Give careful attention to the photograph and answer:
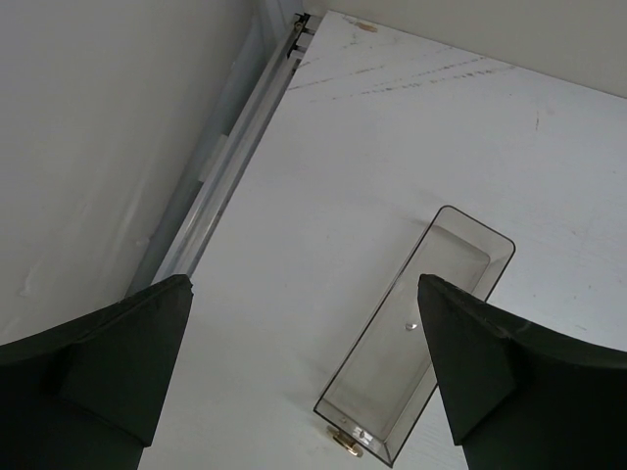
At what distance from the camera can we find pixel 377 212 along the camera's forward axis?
43.2 centimetres

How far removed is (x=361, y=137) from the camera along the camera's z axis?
45.7 cm

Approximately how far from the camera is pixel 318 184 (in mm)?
446

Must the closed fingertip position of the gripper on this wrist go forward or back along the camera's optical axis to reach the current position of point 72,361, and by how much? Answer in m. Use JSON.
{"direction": "back", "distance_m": 0.069}

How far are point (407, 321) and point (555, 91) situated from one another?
328 millimetres

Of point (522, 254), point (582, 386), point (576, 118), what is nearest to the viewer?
point (582, 386)

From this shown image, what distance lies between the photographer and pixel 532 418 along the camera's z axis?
0.233 ft

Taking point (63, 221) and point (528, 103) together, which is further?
point (528, 103)

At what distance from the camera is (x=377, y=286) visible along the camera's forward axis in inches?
16.19

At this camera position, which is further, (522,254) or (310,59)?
(310,59)

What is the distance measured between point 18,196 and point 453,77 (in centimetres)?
46.6

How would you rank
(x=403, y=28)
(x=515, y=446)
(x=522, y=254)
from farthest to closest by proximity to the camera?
(x=403, y=28)
(x=522, y=254)
(x=515, y=446)

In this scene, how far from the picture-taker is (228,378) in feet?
1.313

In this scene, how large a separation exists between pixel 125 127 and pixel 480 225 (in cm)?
38.2

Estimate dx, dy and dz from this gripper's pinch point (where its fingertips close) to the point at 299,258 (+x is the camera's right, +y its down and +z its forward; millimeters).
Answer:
(-13, 3, 277)

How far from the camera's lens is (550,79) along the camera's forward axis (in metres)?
0.455

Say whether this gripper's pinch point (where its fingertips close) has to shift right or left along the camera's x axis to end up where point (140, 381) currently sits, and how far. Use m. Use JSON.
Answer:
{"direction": "left", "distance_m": 0.045}

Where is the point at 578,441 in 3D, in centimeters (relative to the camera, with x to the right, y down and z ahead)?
(4.3, 3.3, 6.2)

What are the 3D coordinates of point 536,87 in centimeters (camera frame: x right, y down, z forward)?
(26.3, -18.3, 45.4)

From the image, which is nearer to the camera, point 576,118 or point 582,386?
point 582,386

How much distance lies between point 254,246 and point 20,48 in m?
0.259

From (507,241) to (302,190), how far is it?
0.233m

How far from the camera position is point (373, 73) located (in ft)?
1.567

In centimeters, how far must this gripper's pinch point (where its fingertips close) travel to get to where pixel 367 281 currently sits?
27.3

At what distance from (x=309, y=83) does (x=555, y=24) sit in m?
0.273

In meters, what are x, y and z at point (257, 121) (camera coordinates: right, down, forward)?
(-0.074, -0.149, 0.481)

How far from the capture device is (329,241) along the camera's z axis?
1.404ft
